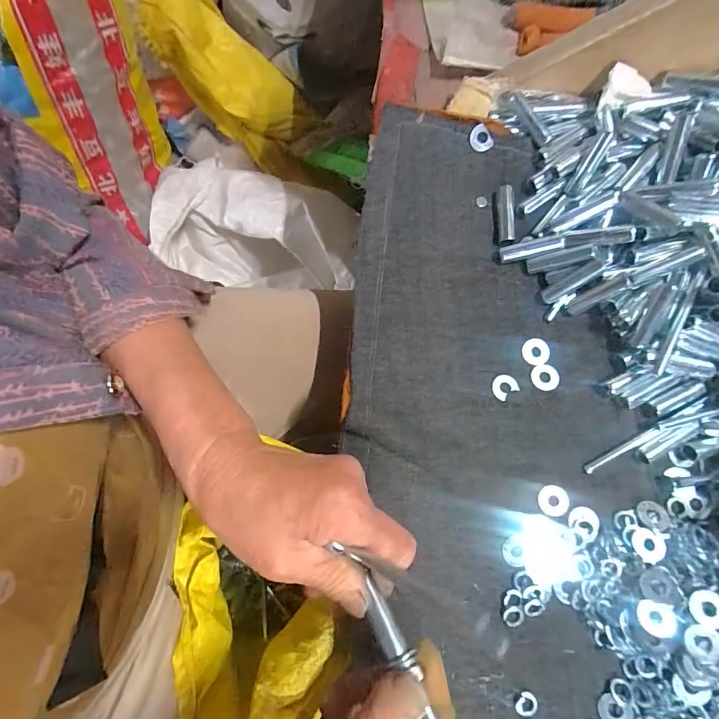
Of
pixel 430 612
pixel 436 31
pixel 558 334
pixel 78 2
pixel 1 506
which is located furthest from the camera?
pixel 78 2

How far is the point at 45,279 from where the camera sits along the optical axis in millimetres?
218

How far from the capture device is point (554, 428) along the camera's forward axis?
286 mm

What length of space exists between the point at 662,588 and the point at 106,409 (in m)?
0.333

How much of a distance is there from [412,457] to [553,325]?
0.141m

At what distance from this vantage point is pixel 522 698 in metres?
0.253

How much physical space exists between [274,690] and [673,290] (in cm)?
40.2

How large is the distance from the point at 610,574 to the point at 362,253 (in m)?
0.266

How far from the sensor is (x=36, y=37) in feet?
1.669

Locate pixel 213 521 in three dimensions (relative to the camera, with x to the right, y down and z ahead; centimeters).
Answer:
(-7.4, 8.2, 21.0)

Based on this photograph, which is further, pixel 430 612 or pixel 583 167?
pixel 583 167

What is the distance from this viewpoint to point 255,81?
776mm

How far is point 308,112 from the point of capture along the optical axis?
32.91 inches

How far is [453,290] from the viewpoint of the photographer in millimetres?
304

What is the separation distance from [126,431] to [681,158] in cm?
43.2

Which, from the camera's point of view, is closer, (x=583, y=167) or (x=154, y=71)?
(x=583, y=167)

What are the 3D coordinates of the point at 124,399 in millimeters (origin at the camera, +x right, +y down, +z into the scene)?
(-131, 22, 232)

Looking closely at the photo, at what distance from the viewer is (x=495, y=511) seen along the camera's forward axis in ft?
0.899

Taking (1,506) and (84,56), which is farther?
(84,56)

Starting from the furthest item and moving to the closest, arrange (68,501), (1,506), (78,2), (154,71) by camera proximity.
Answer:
(154,71) → (78,2) → (68,501) → (1,506)

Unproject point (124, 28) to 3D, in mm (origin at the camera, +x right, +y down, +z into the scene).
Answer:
(-337, -475, 597)

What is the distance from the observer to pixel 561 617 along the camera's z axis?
0.263 metres

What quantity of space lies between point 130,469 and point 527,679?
291 mm
